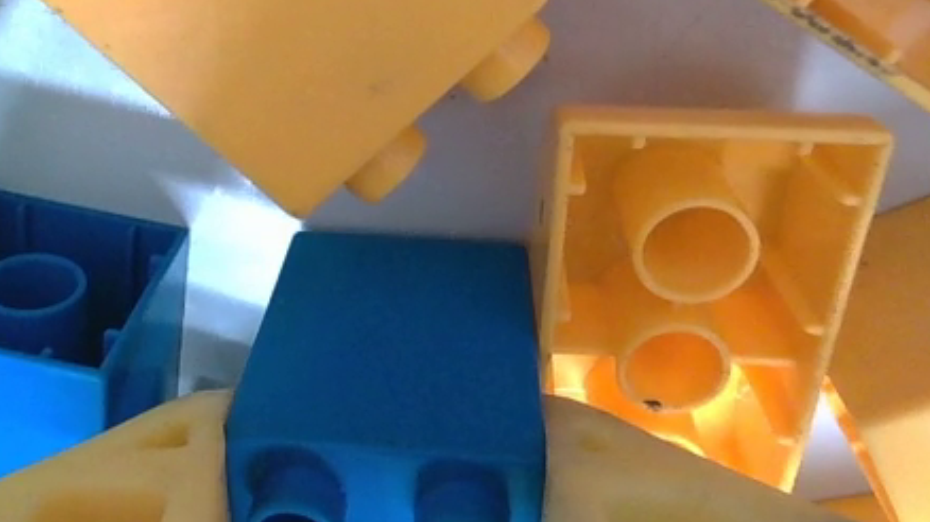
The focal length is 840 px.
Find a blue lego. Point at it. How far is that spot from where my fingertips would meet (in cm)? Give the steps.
Where the fingertips would meet: at (388, 444), depth ≈ 9.4 cm
Blue lego: at (383, 427), depth ≈ 8.2 cm
Forward = object depth − fingertip depth = 8.2 − 9.4 = -1.2 cm
Right of the fingertips ≈ -0.1 cm
Down from the fingertips ≈ -0.6 cm
Straight-line distance = √(forward² + right² + down²) = √((-1.2)² + (-0.1)² + (-0.6)²) = 1.3 cm
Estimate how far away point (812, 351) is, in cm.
8.8
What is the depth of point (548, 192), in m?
0.089
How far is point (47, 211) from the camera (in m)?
0.117
